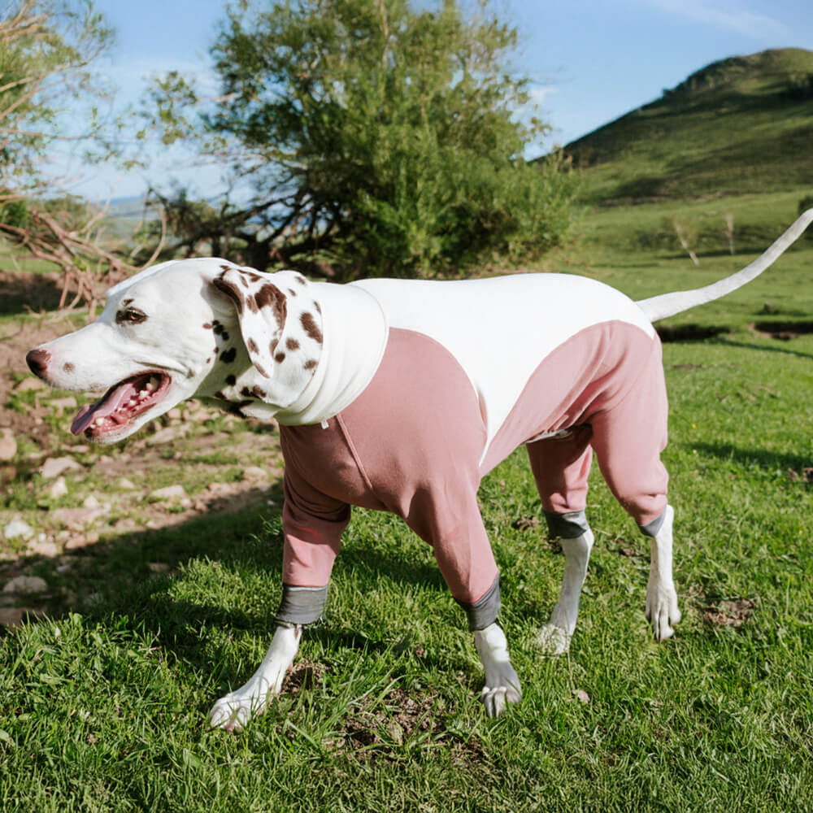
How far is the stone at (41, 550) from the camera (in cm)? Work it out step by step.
Endpoints: (27, 546), (59, 550)
Real size ~ 27.1 cm
Size in the image = sqrt((59 - 27)**2 + (550 - 546)**2) = 32 px
Focal length ~ 650 px
Distance = focal length * real size / size in the image = 650 * 27.1 / 32 = 550.5 cm
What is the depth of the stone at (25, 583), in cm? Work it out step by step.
Endpoints: (3, 586), (47, 587)
Real size ~ 31.3 cm
Size in the image = sqrt((47 - 3)**2 + (587 - 586)**2) = 44 px
Distance = focal length * real size / size in the image = 650 * 31.3 / 44 = 462.4 cm
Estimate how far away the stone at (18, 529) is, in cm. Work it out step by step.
Endpoints: (3, 530), (33, 530)
Real size ~ 25.7 cm
Size in the image = 33 - 3 = 30 px
Distance = focal length * real size / size in the image = 650 * 25.7 / 30 = 556.8 cm
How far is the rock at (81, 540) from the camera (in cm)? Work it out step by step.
Endpoints: (64, 544), (99, 536)
Real size ~ 30.3 cm
Size in the image = sqrt((99 - 64)**2 + (544 - 536)**2) = 36 px
Distance = focal length * real size / size in the image = 650 * 30.3 / 36 = 547.1 cm
